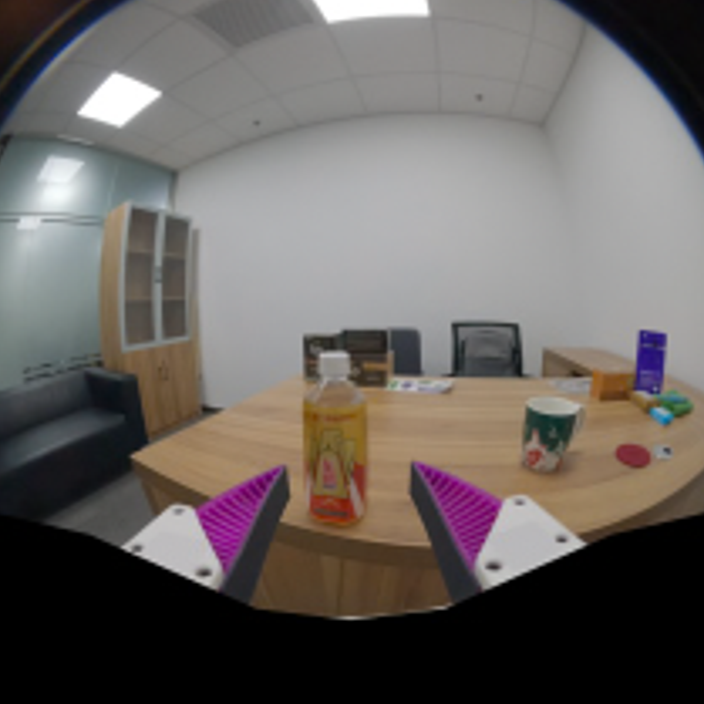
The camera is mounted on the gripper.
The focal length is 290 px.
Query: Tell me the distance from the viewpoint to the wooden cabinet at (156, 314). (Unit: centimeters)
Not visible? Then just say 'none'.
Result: Around 184.6 cm.
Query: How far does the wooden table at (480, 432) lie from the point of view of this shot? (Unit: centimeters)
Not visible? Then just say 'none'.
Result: Around 49.7 cm.
